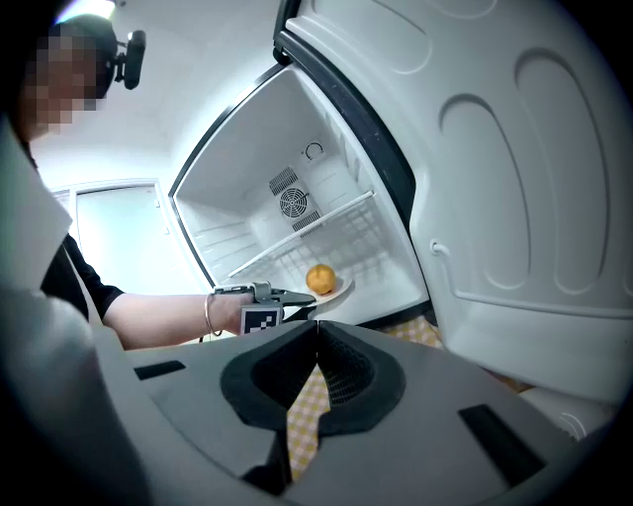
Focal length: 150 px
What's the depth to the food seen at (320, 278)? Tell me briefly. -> Maybe 34.8 centimeters.
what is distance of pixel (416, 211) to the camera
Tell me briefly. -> Somewhere near 8.4 centimeters.
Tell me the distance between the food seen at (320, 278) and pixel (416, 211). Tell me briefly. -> Estimated: 28.7 centimeters.
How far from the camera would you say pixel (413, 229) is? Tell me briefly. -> Depth: 8.3 centimeters.
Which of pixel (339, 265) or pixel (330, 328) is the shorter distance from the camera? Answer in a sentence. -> Pixel (330, 328) is closer to the camera.
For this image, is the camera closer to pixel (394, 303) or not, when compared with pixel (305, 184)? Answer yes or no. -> Yes
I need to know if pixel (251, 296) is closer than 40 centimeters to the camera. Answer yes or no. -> Yes
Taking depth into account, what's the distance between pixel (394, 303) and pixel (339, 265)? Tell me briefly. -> approx 23.1 centimeters
